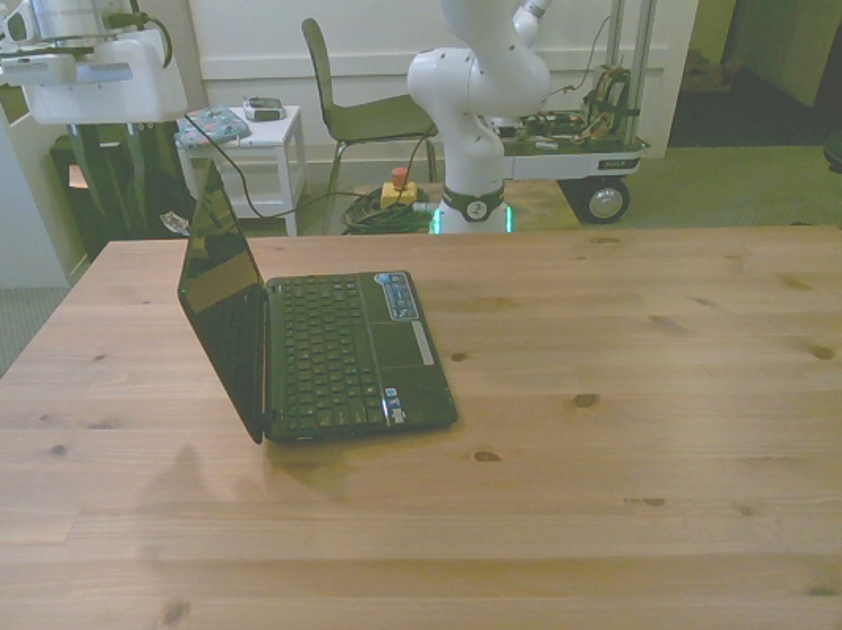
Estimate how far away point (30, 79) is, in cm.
63.6
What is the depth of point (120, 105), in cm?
58.4
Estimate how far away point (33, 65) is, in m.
0.627
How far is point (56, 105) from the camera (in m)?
0.631
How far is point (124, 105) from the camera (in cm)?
58.2
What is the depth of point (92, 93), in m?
0.599
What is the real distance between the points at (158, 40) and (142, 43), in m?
0.014
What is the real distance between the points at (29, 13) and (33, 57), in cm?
5.6
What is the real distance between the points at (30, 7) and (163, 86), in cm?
14.0
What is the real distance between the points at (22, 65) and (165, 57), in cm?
18.2
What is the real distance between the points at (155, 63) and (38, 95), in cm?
17.3
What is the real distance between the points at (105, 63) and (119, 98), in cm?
3.4
